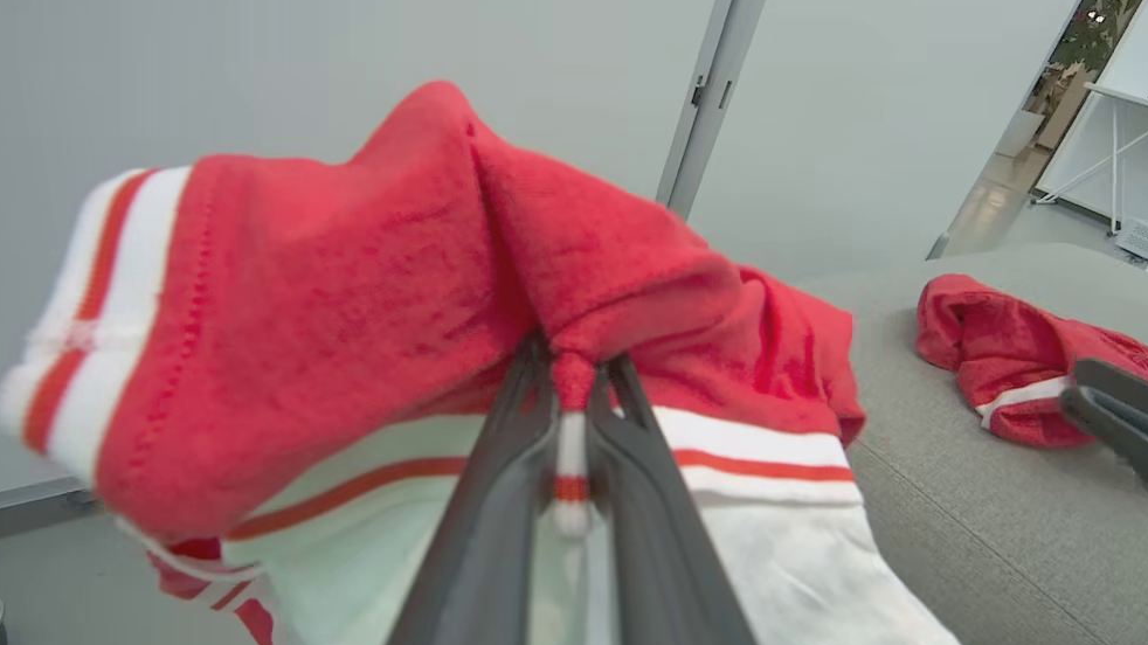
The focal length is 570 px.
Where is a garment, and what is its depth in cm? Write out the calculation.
Location: (997, 340)
Edge pixels: (1004, 437), (1050, 314)
Apparent size = √((1050 − 1004)² + (437 − 314)²) = 131 px
Physical size ≈ 9.7 cm
Distance = focal length × physical size / apparent size = 570 × 9.7 / 131 = 42.2 cm
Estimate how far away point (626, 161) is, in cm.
69.8
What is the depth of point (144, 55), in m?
0.389
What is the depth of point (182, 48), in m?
0.400
